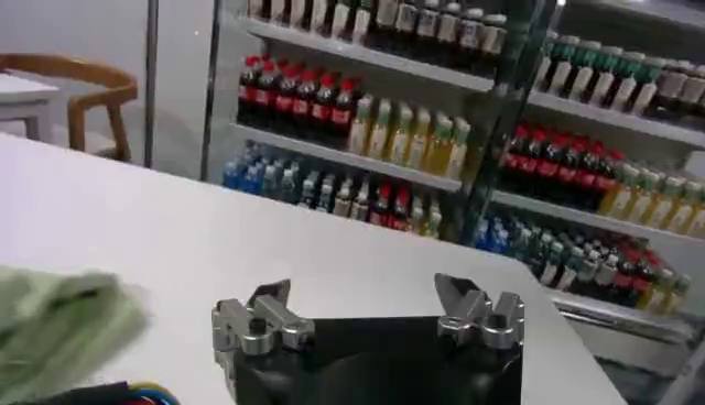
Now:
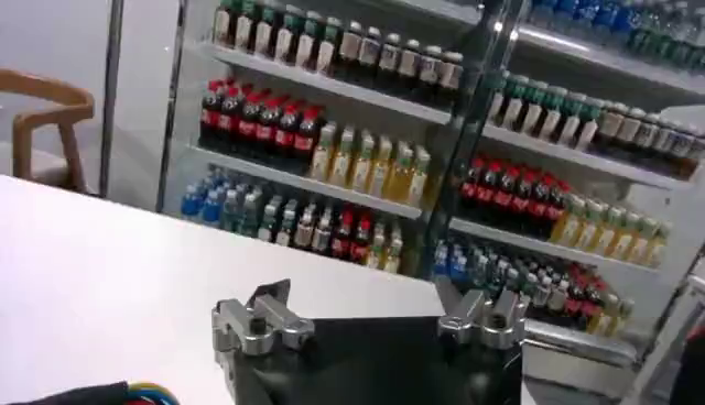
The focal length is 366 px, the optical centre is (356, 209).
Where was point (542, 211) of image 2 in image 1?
[591, 182]
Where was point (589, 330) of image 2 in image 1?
[640, 306]
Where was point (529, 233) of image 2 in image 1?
[576, 205]
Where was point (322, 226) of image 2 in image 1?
[360, 200]
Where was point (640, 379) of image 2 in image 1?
[696, 357]
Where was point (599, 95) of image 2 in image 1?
[660, 53]
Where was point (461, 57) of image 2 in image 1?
[504, 19]
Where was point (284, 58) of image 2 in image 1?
[320, 30]
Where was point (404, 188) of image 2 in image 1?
[444, 161]
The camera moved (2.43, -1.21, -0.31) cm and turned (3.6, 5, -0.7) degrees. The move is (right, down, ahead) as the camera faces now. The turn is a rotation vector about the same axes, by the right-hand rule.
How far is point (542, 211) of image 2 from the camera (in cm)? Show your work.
Match in image 1: (591, 182)
Lens distortion: small
With the camera's turn undone = (591, 182) rotated by (-3.6, -5, 0.7) degrees = (548, 208)
Parallax in x = 548 − 542 = 6 px, too small to triangulate
Estimated depth ≈ 137.5 cm
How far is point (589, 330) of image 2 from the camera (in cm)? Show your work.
Match in image 1: (640, 306)
Lens distortion: small
With the camera's turn undone = (640, 306) rotated by (-3.6, -5, 0.7) degrees = (595, 327)
Parallax in x = 595 − 589 = 6 px, too small to triangulate
Estimated depth ≈ 150.8 cm
